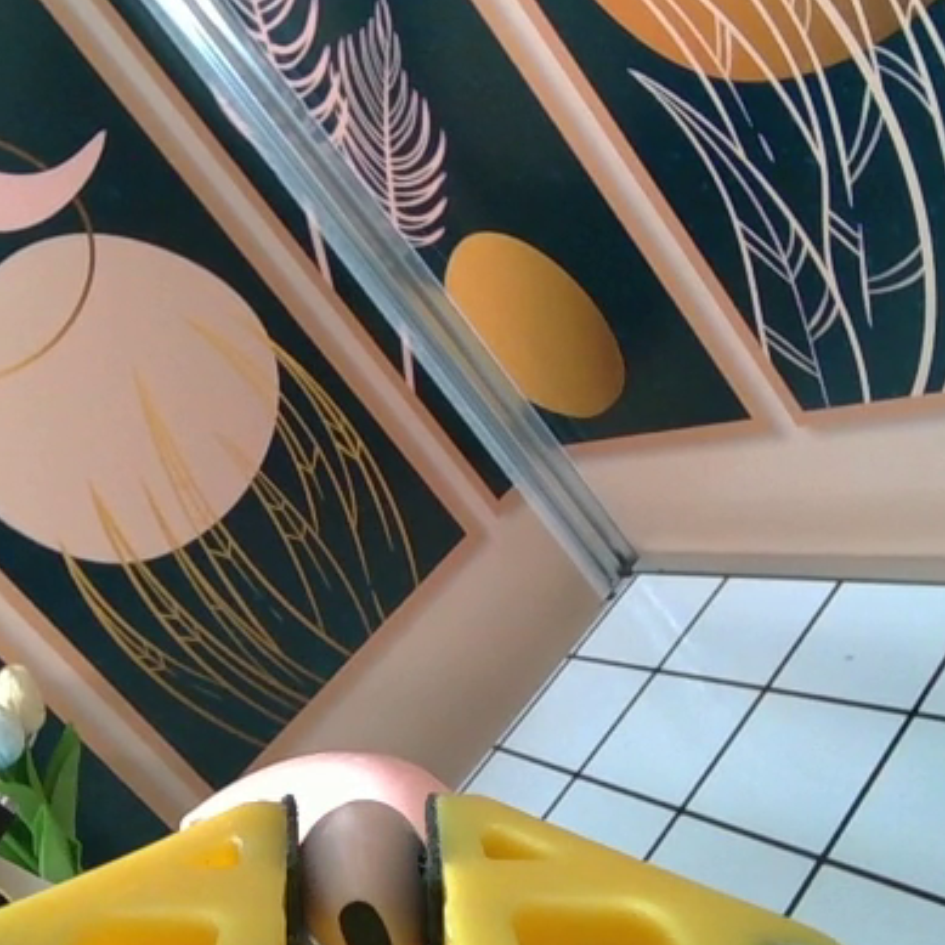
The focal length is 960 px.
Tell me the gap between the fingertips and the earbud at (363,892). 7 mm.
